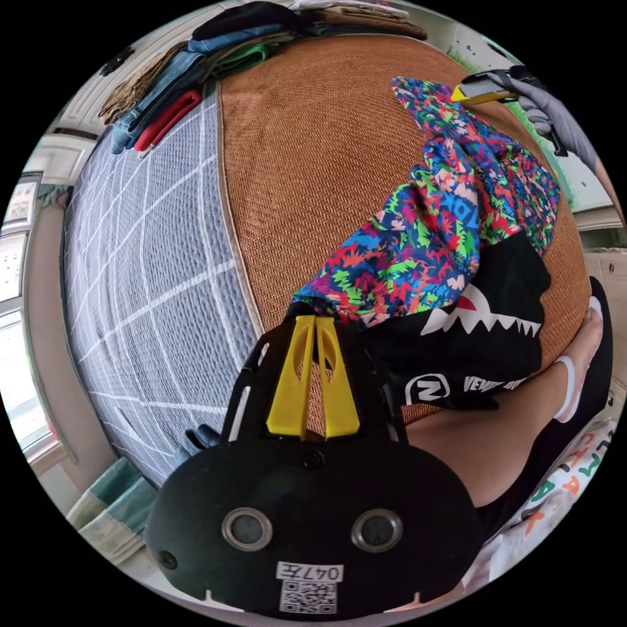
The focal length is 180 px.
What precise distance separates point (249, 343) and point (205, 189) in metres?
0.388

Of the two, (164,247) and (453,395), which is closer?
(453,395)

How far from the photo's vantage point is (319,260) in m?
0.311

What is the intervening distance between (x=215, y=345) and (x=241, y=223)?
269 mm

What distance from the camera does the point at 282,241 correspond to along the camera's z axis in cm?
31.8

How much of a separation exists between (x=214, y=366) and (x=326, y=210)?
40.9 centimetres

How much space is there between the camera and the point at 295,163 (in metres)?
0.289

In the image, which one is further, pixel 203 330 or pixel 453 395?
pixel 203 330

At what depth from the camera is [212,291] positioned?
1.167ft

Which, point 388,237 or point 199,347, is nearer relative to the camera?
point 388,237

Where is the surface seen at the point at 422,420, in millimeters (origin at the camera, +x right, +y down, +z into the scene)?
(220, 207, 306)

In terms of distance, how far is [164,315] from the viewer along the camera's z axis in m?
0.399

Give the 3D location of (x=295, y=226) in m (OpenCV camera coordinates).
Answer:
(-0.036, -0.168, 0.309)

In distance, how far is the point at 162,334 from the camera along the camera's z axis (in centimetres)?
41.5

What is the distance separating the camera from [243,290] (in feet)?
1.110

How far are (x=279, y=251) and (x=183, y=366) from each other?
39.5cm

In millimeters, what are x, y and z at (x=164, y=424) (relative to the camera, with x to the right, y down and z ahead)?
(-592, 411, 501)

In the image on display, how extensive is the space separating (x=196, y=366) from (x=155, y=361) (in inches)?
8.44

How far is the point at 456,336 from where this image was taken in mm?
259

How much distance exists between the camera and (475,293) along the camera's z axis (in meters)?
0.242

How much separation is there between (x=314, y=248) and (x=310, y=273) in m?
0.046
